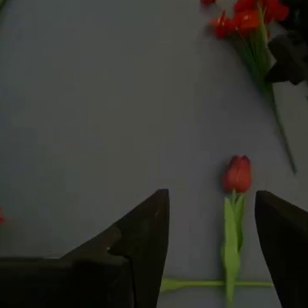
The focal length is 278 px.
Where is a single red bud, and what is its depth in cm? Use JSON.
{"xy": [238, 174], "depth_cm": 31.5}
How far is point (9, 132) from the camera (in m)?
0.25
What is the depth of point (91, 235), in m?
0.25
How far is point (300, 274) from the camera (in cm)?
7.3
